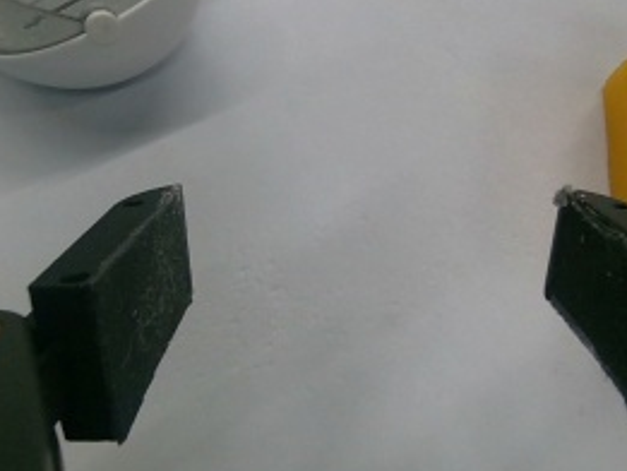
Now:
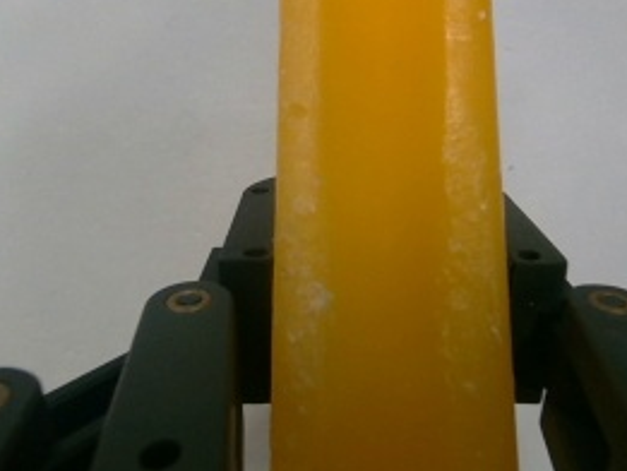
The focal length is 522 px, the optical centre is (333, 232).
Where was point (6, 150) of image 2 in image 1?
[324, 43]
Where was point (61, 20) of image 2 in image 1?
out of view
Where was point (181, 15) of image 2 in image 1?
out of view
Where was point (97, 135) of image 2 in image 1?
[386, 49]
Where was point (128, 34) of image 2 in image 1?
out of view
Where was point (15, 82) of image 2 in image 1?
[335, 8]
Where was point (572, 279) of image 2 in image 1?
out of view
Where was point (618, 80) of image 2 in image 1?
out of view
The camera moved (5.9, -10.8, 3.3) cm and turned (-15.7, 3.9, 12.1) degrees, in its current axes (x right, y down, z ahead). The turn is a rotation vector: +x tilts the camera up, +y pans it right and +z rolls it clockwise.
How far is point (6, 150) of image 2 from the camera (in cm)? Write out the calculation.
Same point in image 1: (324, 43)
Lens distortion: small
With the camera's turn undone = (324, 43) rotated by (15.7, -3.9, -12.1) degrees = (222, -131)
Parallax in y = -131 − 150 = -281 px
Pixels from centre = -131 − 232 = -363 px
Depth = (focal length × move down − pixels from centre × move ahead) ÷ parallax = (522 × (-10.8) − (-363) × 3.3) ÷ (-281) = (-5637.6 − (-1197.9)) ÷ (-281) = -4439.7 ÷ (-281) = 15.8 cm
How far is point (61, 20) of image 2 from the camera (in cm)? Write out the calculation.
Same point in image 1: out of view, so can't triangulate
Depth ≈ 16.8 cm
